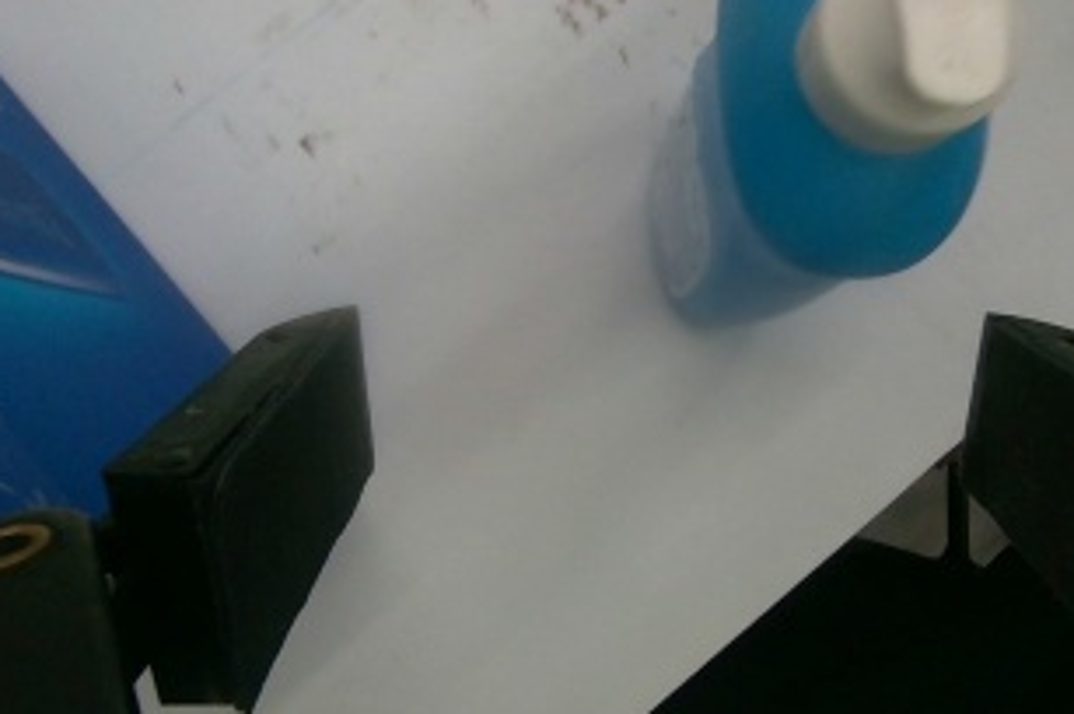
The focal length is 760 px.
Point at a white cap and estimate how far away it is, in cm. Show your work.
Position in the image: (904, 54)
Endpoints: (799, 43), (1012, 43)
Span in the image = 1012 - 799 = 213 px
True span ≈ 3.1 cm
Depth = focal length × true span / span in the image = 760 × 3.1 / 213 = 11.1 cm
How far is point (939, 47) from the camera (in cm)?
10.8
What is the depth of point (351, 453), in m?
0.098
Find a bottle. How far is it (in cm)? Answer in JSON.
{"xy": [816, 169], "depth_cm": 13.4}
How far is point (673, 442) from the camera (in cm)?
29.7
